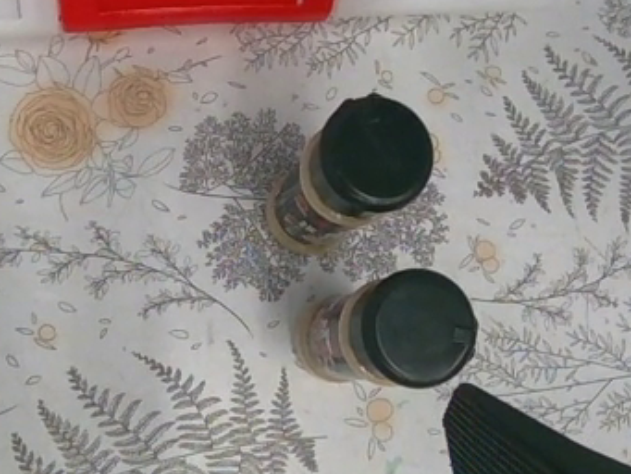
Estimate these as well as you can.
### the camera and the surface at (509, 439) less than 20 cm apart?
Yes.

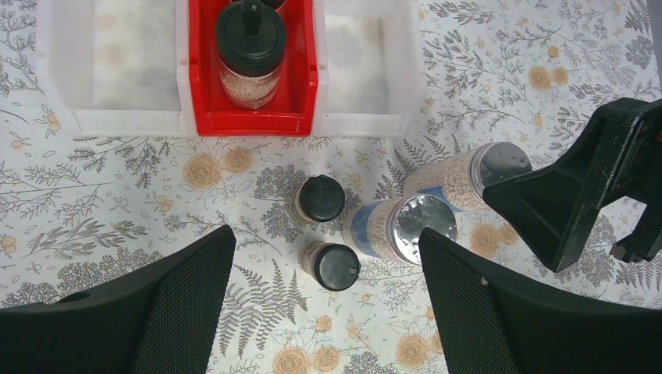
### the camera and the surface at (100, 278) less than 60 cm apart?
Yes.

